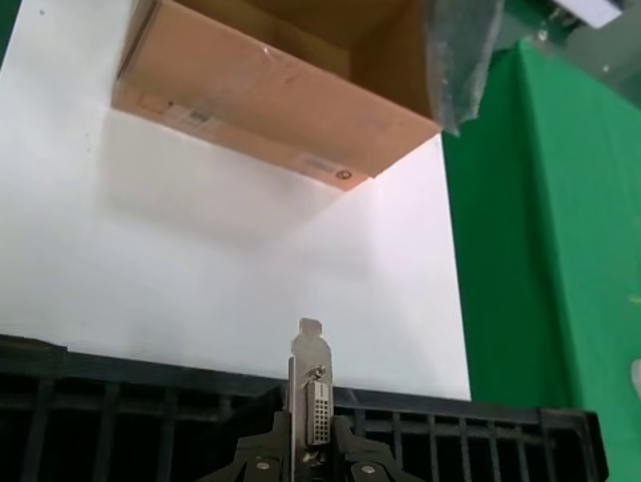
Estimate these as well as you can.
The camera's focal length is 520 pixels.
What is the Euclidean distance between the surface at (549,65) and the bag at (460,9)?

1010 millimeters

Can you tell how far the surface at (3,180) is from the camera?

443 millimeters

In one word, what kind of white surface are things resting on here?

Table

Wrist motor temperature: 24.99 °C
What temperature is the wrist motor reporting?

24.99 °C

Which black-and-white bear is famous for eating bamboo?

The giant panda

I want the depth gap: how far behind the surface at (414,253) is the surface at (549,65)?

488 millimeters

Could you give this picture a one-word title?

Gripping

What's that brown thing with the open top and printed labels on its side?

A cardboard box

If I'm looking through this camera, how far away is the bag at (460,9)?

311 millimeters

